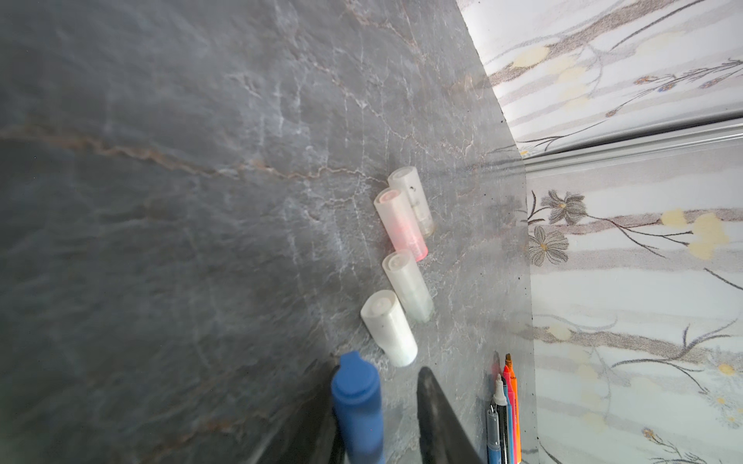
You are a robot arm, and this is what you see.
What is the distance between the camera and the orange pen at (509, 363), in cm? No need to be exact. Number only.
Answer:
32
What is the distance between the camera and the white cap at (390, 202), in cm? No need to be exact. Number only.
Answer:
12
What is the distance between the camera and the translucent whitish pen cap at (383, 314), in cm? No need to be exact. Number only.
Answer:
10
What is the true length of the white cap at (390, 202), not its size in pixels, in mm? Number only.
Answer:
36
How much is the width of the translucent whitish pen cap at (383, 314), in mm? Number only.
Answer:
16
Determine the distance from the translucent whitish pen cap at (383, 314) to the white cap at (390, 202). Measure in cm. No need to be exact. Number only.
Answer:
5
